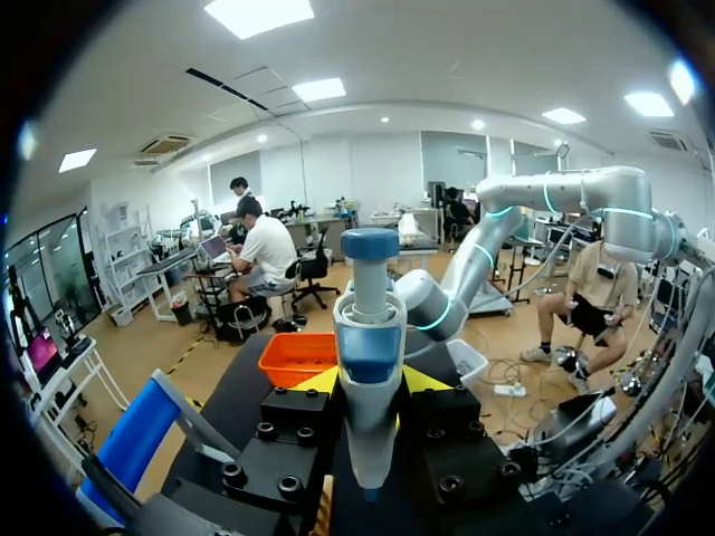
Can you tell how far point column 377, row 164 is from the camera in metres?
4.66 m
the camera and point column 397, row 199 less than 6.5 m apart? Reply YES or NO.
YES
depth of point column 492, row 159
(Unit: metres)
4.63 m
Of point column 531, row 420 and point column 404, row 120, which lies nearer to the camera?
point column 531, row 420
Say which is nearer to the lens: point column 494, row 150 or point column 396, row 77.
point column 396, row 77
Taking depth into account, what's the distance between point column 377, row 164 and point column 397, row 199 in metres?
0.88 m
Measure how far point column 494, row 150 and point column 531, row 420 are from each other. (Unit: metres)
5.71 m
